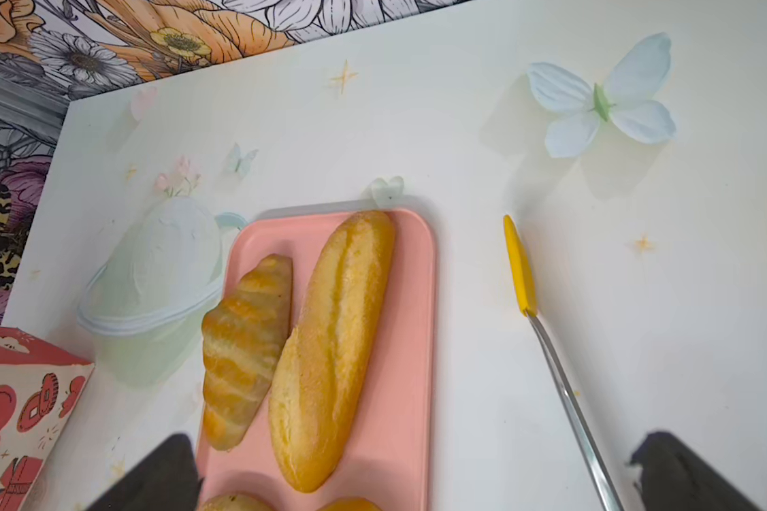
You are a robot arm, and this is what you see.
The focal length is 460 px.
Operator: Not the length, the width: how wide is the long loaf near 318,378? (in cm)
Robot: 6.5 cm
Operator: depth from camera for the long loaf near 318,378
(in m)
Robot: 0.331 m
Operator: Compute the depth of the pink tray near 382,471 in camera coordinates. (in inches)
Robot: 13.2 in
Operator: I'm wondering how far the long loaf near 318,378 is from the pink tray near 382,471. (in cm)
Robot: 8.0 cm
